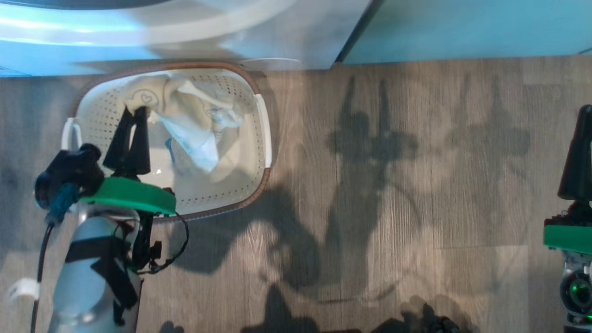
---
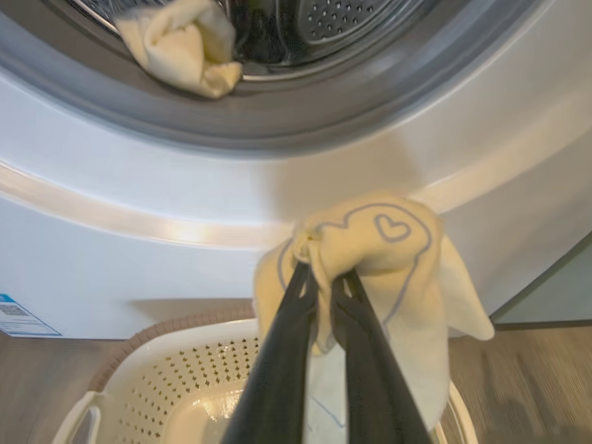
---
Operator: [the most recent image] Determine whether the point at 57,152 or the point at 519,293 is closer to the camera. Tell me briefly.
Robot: The point at 57,152 is in front.
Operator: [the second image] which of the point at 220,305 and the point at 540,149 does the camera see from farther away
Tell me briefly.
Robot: Farther: the point at 220,305
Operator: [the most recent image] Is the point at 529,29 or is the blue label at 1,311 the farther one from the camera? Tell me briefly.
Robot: The farther one is the blue label at 1,311.
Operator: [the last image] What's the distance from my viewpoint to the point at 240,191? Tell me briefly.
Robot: Roughly 228 mm.
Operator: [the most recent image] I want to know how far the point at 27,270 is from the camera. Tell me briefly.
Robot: 274 mm.
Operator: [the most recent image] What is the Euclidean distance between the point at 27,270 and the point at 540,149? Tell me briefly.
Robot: I get 408 mm.
